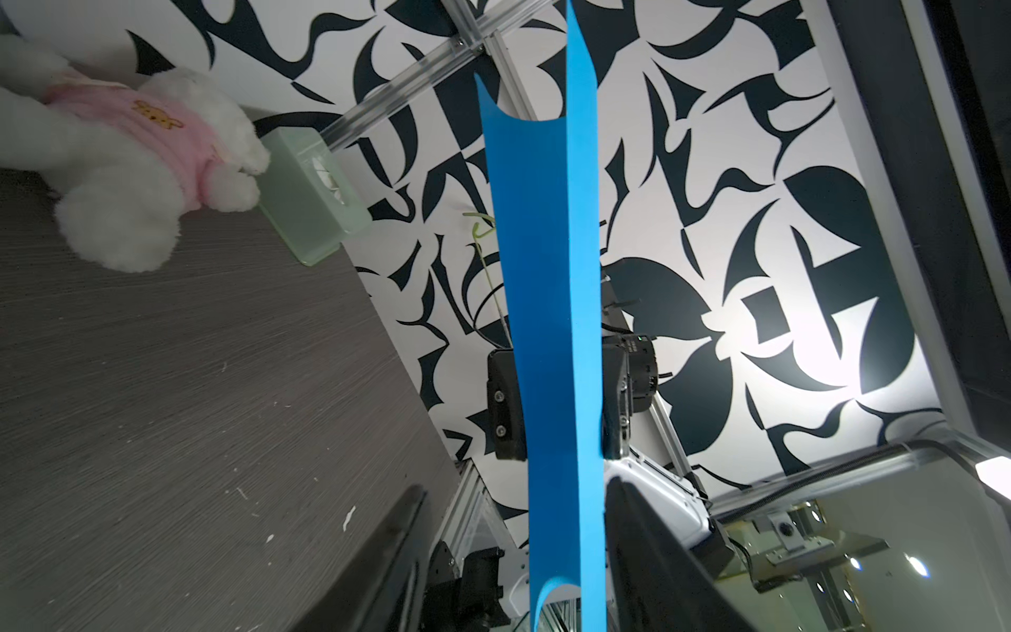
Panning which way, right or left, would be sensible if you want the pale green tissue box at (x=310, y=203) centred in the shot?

left

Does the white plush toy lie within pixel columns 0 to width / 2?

yes

